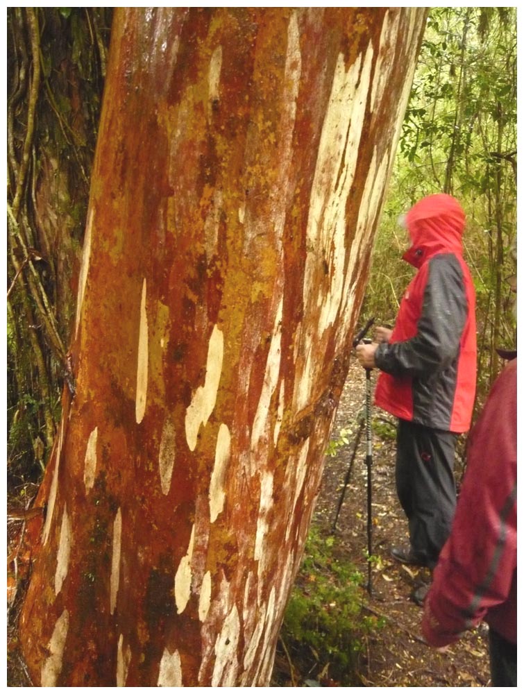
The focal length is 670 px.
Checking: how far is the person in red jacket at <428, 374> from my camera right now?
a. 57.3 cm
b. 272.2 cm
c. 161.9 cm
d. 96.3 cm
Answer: b
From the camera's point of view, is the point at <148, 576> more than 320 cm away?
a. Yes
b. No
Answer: b
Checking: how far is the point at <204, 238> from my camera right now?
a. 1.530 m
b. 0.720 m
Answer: a
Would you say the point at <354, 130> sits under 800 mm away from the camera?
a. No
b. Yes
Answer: a
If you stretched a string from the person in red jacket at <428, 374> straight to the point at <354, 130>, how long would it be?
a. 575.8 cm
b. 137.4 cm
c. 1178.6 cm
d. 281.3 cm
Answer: b
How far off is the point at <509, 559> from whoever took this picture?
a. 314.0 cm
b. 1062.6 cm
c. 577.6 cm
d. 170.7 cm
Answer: d
